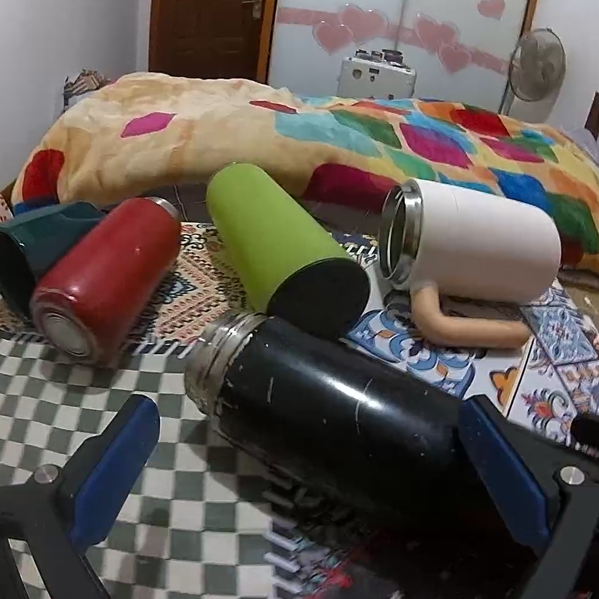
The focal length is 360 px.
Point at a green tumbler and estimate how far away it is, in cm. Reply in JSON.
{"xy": [297, 276], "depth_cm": 17.7}
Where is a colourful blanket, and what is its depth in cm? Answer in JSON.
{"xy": [147, 130], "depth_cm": 49.0}
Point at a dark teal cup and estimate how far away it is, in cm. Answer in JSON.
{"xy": [23, 246], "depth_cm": 16.3}
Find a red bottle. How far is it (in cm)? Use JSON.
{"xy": [92, 297], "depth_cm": 16.0}
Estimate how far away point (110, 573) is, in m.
0.10
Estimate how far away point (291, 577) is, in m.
0.11
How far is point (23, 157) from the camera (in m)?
1.12
